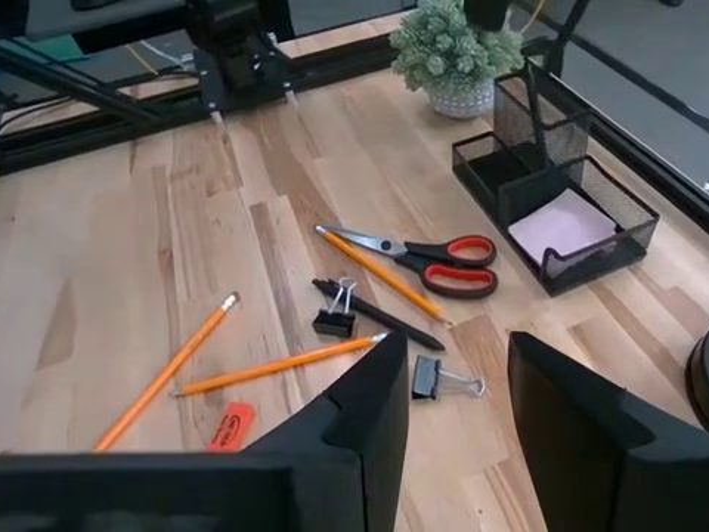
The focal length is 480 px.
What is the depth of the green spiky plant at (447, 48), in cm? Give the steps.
Actual size ≈ 14.6 cm
Edges: (396, 51), (522, 44)
Size in pixels = √((522 − 396)² + (51 − 44)²) = 126 px
Depth = focal length × actual size / size in pixels = 480 × 14.6 / 126 = 55.6 cm
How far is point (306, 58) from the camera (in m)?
0.73
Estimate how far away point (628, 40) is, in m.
2.46
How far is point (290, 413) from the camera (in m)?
0.37
